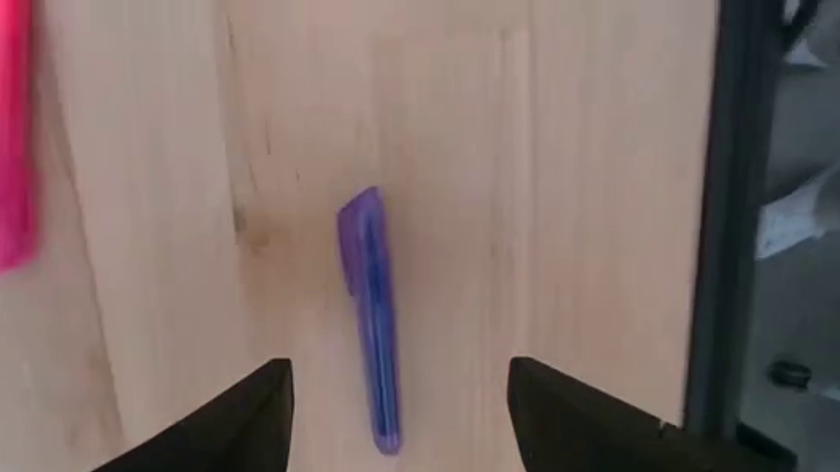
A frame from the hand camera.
How far is the black rail at [741, 244] from where the fingertips are?
Answer:
about 138 mm
Determine the left-right offset of the purple marker at [372, 314] from the fingertips.
Answer:
6 mm left
Along the approach axis only, how far from the fingertips to the purple marker at [372, 314]?
Answer:
about 58 mm
